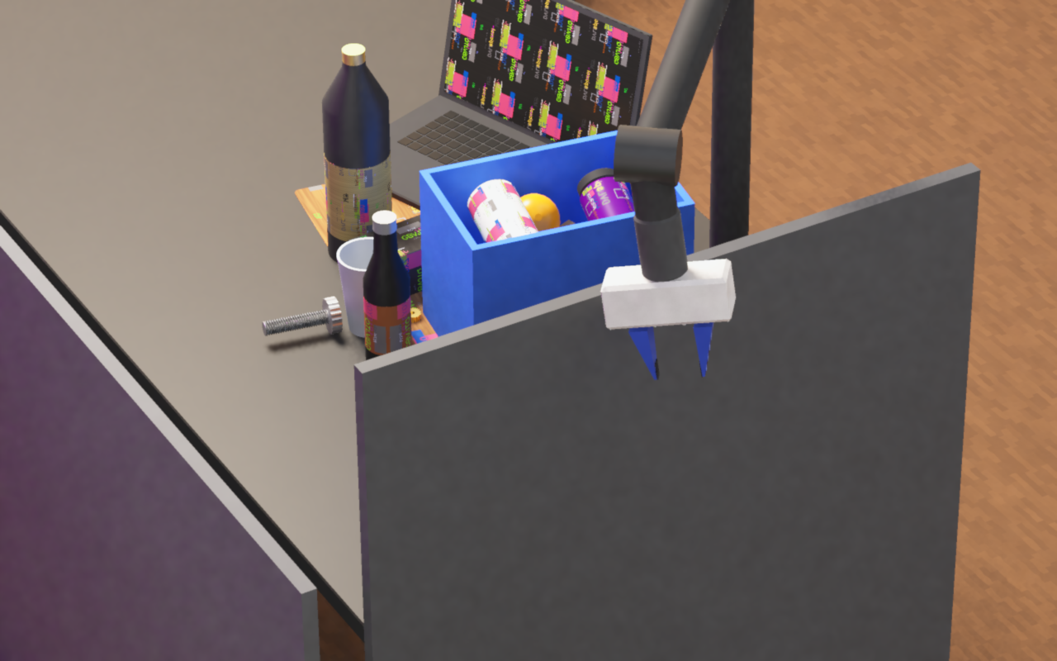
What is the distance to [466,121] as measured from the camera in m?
5.801

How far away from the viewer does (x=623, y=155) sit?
4.589 meters

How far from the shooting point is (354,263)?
5.377 meters

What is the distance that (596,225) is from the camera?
5.193 meters

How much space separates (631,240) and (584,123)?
19.77 inches

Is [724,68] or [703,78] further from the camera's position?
[703,78]

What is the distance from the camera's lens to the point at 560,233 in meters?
5.179

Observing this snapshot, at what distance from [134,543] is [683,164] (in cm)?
201.8

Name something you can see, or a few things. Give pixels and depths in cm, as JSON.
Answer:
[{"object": "bolt", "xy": [309, 320], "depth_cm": 536.2}]

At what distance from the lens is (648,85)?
23.717ft

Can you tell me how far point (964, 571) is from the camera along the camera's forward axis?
6.073m

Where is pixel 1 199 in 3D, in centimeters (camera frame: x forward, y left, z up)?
(566.3, 72.3, 18.0)

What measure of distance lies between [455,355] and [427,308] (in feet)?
2.351

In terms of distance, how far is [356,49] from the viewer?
17.632 feet

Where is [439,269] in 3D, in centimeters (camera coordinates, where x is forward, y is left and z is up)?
(530.4, 11.4, 7.8)

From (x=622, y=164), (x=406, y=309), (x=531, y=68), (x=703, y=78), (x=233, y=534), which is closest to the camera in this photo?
(x=622, y=164)

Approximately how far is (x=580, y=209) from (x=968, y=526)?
1056 millimetres
